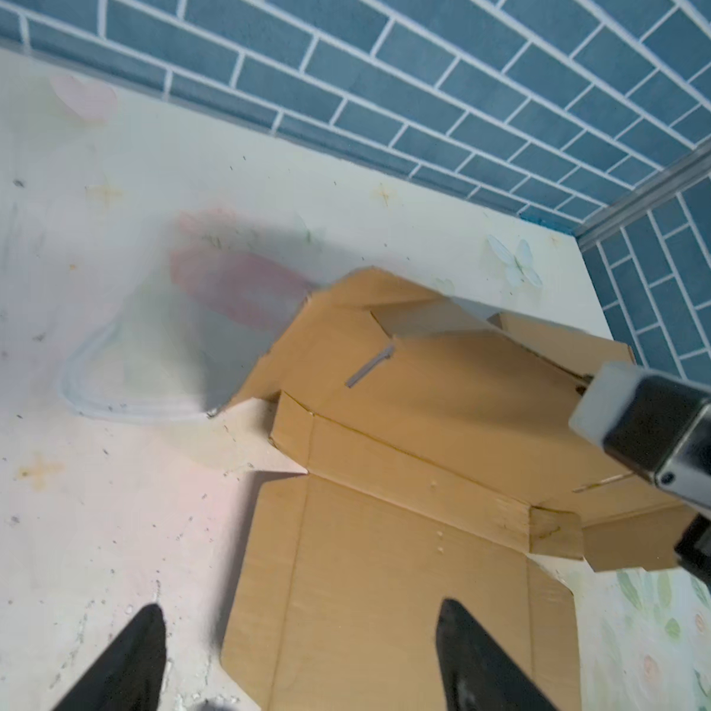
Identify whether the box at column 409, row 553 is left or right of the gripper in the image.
right
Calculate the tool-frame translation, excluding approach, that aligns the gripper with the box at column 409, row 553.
right: 10.4 cm and down: 19.4 cm
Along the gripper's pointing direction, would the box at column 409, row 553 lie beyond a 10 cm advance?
yes
